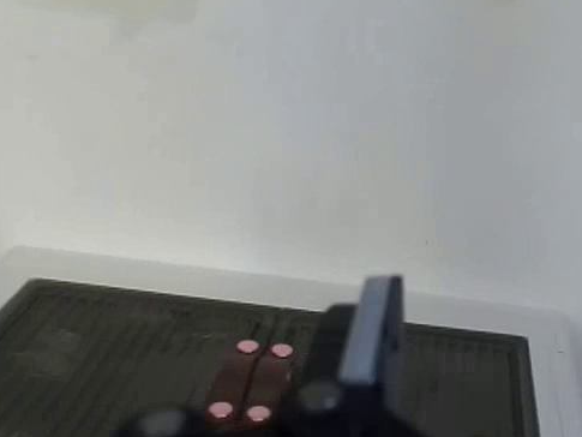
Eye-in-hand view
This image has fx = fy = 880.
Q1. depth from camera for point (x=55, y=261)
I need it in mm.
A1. 798 mm

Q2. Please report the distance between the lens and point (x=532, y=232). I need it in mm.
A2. 718 mm

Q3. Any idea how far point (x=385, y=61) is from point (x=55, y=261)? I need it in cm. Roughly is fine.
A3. 33 cm

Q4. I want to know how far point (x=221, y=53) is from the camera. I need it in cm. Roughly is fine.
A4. 71 cm

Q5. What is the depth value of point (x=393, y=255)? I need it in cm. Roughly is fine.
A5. 75 cm

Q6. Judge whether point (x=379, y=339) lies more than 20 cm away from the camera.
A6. no

